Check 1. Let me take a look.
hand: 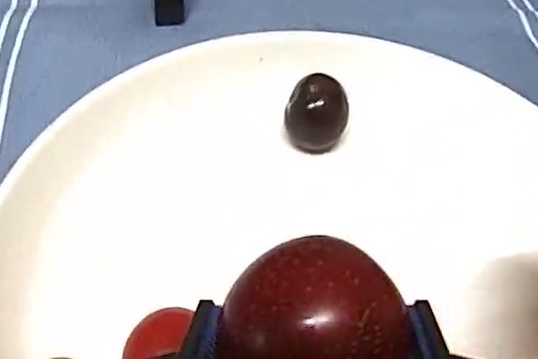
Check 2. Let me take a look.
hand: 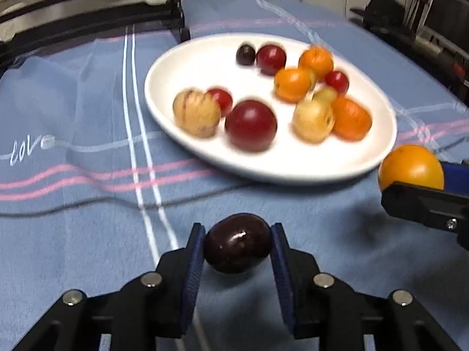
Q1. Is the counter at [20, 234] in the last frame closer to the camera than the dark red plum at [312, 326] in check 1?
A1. no

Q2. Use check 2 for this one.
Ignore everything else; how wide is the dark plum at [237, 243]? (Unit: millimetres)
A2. 31 millimetres

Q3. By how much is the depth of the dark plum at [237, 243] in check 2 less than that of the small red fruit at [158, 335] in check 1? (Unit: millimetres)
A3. 46 millimetres

